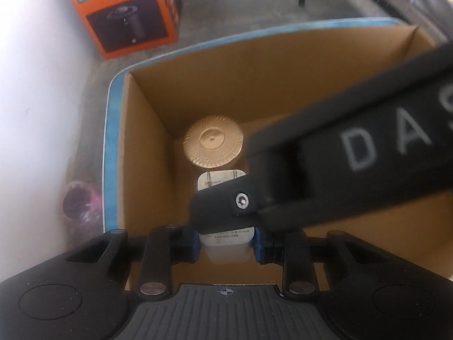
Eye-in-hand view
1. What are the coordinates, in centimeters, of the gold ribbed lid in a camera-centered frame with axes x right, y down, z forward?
(-1.4, -1.3, 22.3)
